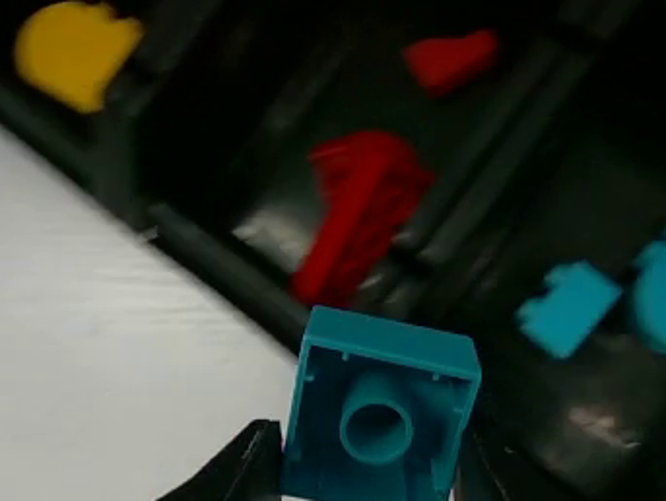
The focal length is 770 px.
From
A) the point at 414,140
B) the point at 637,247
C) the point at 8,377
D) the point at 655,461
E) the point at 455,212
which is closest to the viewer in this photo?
the point at 455,212

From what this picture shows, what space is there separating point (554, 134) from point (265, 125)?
0.454 ft

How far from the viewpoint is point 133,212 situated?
0.315 m

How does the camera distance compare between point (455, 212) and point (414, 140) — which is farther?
point (414, 140)

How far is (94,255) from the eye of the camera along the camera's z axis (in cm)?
36.5

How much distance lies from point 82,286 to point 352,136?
0.481ft

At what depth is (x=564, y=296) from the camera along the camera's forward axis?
27.7 cm

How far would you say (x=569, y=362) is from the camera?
30.2cm

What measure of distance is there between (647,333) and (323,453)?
0.174 metres

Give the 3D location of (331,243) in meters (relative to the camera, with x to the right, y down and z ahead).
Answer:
(-0.001, -0.002, 0.295)

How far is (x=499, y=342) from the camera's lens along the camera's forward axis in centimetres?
31.0

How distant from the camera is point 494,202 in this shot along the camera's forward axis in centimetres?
24.9

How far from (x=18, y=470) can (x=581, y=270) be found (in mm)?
268

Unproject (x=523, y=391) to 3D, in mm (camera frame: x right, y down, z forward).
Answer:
(77, 57, 304)

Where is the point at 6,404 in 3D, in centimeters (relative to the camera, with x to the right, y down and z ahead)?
(-15.4, 7.3, 36.2)

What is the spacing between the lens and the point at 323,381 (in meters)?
0.142

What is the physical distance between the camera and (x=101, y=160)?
0.311 m

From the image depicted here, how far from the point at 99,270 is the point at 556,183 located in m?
0.209

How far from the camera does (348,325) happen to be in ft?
0.467

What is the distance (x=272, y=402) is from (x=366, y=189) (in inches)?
4.14

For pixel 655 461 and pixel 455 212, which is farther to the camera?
pixel 655 461

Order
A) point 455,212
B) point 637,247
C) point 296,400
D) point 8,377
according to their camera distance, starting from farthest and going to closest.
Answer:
1. point 8,377
2. point 637,247
3. point 455,212
4. point 296,400
